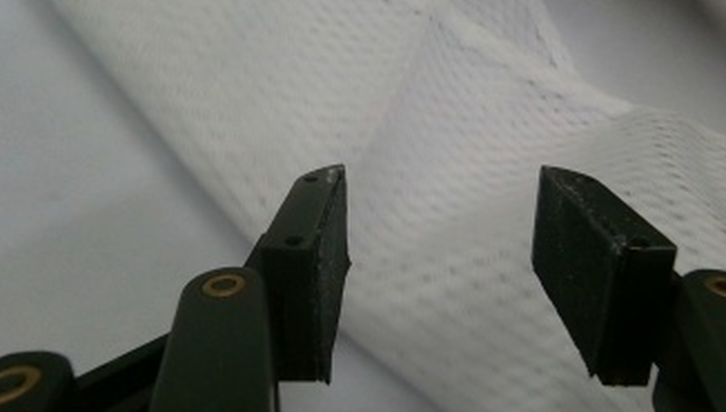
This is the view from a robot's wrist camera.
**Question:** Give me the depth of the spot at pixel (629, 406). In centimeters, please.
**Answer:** Approx. 12.4 cm

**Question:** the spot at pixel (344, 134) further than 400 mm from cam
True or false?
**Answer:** False

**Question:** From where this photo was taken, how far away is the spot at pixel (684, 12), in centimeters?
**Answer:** Approx. 25.4 cm

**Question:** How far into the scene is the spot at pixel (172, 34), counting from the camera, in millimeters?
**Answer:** Approx. 161 mm

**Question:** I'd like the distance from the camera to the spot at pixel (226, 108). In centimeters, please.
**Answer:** Approx. 15.7 cm

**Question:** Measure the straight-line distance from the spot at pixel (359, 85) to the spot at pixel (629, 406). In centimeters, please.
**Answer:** Approx. 13.1 cm

